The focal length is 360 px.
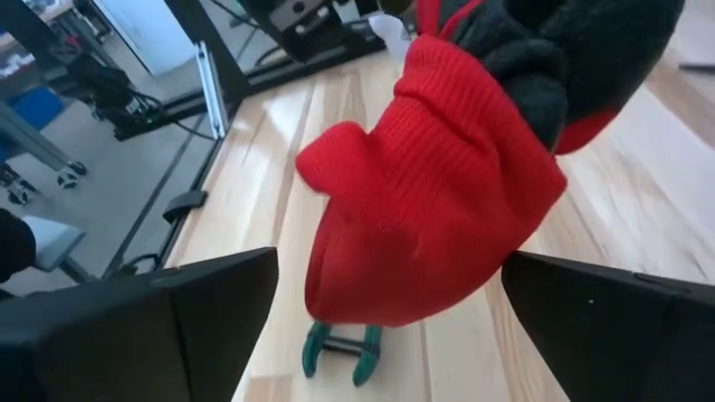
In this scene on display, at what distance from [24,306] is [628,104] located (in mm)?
398

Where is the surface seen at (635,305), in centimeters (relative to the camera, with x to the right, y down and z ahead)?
(5.1, 1.9, 6.6)

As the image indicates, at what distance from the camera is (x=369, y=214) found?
84 mm

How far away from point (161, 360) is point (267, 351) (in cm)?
23.5

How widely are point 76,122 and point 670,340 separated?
425.2cm

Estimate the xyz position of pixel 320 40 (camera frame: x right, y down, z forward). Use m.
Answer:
(-0.021, -0.092, 0.207)

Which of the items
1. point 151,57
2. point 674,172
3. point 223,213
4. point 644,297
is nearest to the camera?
point 644,297

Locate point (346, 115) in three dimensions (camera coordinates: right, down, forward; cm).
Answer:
(-1.4, -11.1, 47.0)

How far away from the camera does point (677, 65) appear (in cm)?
32.4

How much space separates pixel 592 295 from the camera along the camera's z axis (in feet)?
0.25

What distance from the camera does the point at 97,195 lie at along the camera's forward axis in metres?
2.45

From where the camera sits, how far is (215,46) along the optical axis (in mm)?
572

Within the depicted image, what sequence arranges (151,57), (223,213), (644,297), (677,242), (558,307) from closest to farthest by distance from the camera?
(644,297)
(558,307)
(677,242)
(223,213)
(151,57)

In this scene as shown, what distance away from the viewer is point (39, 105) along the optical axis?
285.2 cm

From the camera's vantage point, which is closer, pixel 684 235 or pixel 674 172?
pixel 684 235

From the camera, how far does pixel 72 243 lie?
2.475ft

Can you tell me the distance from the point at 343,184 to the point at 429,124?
2.5 cm

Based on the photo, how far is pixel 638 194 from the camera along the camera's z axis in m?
0.25

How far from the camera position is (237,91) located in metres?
0.62

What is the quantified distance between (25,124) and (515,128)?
3.38m

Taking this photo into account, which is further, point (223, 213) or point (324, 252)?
point (223, 213)

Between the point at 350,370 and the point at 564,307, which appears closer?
the point at 564,307

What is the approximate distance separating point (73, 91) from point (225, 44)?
0.867ft
